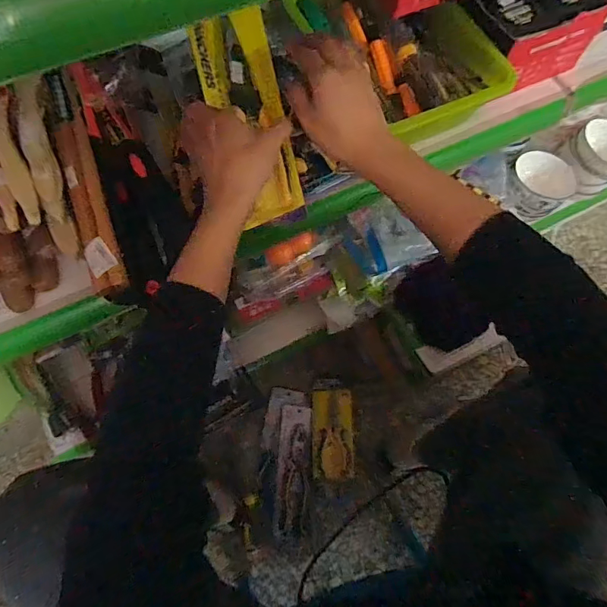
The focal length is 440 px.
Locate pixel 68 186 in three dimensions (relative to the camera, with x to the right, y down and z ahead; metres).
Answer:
(-0.222, -0.111, 0.421)

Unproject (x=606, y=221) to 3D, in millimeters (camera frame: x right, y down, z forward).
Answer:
(713, -194, 1045)

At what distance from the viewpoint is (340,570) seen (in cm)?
79.7

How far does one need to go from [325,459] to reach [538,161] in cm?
69.1

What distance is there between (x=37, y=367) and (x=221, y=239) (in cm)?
48.7

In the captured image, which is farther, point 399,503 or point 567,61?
point 399,503

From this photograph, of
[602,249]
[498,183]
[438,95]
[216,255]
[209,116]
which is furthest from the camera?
[602,249]

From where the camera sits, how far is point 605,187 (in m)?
0.83

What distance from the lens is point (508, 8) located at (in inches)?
20.57

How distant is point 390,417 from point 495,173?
1.612 ft

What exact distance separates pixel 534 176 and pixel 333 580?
2.702 ft

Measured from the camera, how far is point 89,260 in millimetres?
407

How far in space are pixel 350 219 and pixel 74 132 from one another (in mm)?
384

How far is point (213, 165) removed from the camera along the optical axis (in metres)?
0.39

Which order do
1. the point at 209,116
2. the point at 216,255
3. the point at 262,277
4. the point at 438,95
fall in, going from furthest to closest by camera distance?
the point at 262,277
the point at 438,95
the point at 209,116
the point at 216,255

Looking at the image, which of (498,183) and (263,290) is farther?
(498,183)

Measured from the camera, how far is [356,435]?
2.832ft

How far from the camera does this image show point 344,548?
2.655ft

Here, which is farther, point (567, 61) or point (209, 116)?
point (567, 61)

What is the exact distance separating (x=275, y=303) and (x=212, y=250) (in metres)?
0.37

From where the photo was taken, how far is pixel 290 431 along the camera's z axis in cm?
85.2

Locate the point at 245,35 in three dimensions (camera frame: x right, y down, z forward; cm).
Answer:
(-5.7, -26.5, 43.9)

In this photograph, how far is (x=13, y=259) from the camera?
43.7 centimetres
